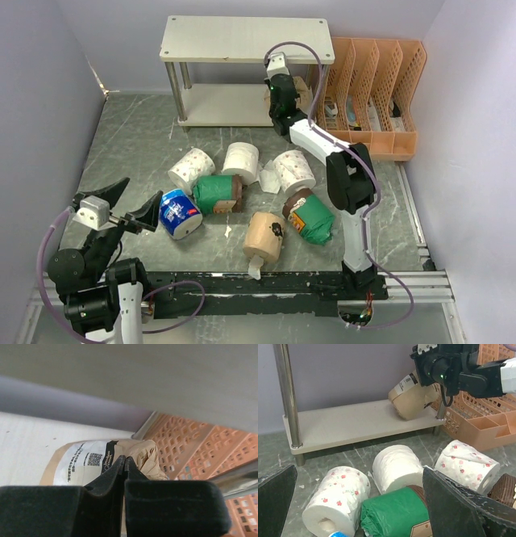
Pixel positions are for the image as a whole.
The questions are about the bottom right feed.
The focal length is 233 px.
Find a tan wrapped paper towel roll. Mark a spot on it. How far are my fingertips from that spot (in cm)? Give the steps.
Where the fingertips would meet: at (369, 471), depth: about 14.9 cm
Tan wrapped paper towel roll: at (411, 397), depth: about 64.6 cm
Ahead = object depth - fingertip depth = 64.6 - 14.9 = 49.7 cm
Right of the fingertips: about 12.0 cm
Down from the fingertips: about -14.6 cm
Straight-line distance = sqrt(ahead^2 + right^2 + down^2) = sqrt(49.7^2 + 12.0^2 + (-14.6)^2) = 53.2 cm
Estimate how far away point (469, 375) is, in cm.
42.9
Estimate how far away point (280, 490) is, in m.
0.124
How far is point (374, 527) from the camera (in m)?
0.392
